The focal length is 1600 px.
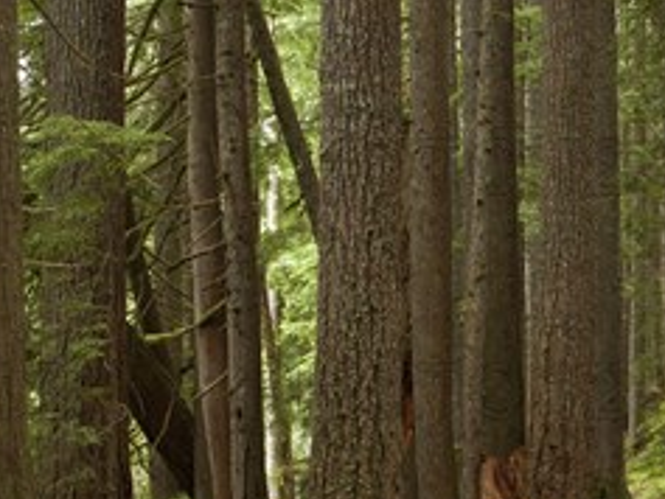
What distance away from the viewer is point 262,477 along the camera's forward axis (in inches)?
656

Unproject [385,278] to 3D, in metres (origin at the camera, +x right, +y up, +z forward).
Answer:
(0.49, -0.27, 14.65)

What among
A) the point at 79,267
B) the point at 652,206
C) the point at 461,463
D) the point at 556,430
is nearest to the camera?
the point at 79,267

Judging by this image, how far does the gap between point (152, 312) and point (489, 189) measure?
220 inches

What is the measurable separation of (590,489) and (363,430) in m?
4.84

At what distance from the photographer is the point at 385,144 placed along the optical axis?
1473 cm

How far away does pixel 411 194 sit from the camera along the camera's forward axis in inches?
724

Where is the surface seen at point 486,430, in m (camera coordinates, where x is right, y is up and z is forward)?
(1.80, -2.12, 18.66)

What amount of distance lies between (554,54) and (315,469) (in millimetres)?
5813

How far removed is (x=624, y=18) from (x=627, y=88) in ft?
4.87

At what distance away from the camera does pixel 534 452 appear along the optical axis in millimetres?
17525

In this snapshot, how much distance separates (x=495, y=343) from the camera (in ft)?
61.0

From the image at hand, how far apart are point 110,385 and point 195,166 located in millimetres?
3657

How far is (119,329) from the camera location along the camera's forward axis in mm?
14874

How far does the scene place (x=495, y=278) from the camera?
733 inches

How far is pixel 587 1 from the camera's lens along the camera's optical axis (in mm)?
17701

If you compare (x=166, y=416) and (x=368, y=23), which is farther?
(x=166, y=416)

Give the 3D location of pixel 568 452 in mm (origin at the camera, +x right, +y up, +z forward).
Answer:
(2576, -2233, 17373)

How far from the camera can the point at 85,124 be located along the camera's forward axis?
12.4m

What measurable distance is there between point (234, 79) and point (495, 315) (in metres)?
4.24

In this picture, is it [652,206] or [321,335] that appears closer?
[321,335]

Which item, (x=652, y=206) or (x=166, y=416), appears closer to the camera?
(x=166, y=416)

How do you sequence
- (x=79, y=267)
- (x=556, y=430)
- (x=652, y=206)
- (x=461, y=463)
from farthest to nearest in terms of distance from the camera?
(x=652, y=206)
(x=461, y=463)
(x=556, y=430)
(x=79, y=267)
